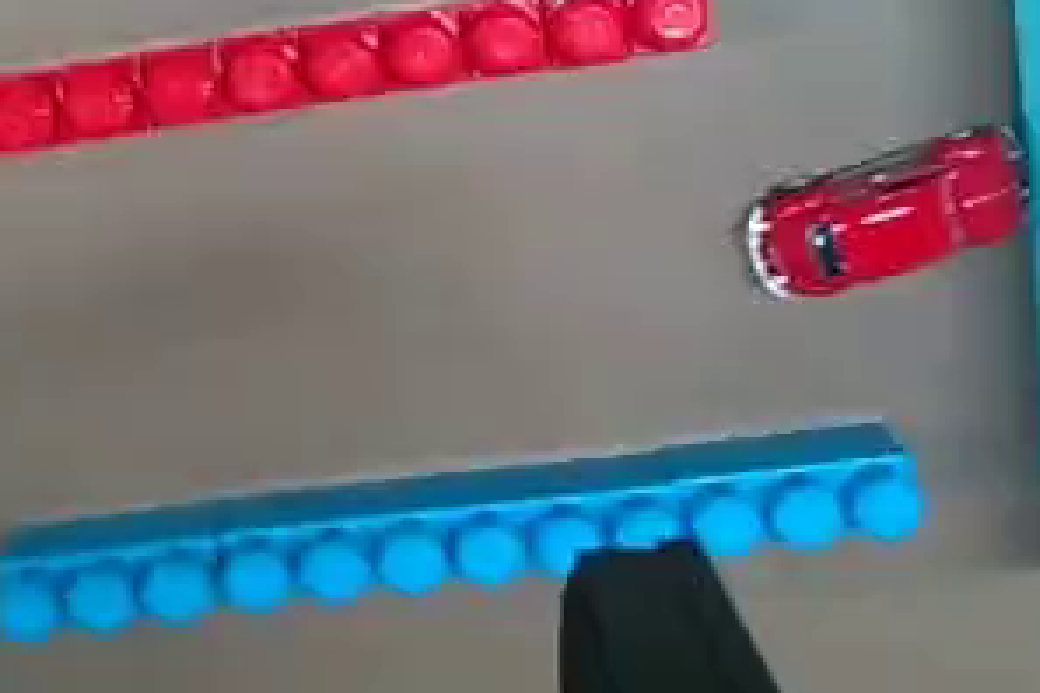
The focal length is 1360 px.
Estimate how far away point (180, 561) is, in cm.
54.1
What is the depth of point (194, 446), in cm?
58.7
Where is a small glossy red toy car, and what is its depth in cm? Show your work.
Position in the image: (835, 232)
Edges: (750, 258), (1024, 173)
Size in the image = sqrt((1024 - 750)^2 + (258 - 173)^2) = 287 px
Physical size ≈ 11.1 cm
Distance from the camera = focal length * physical size / size in the image = 1360 * 11.1 / 287 = 52.6 cm
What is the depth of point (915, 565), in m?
0.584
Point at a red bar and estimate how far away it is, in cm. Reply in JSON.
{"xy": [625, 15], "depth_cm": 50.8}
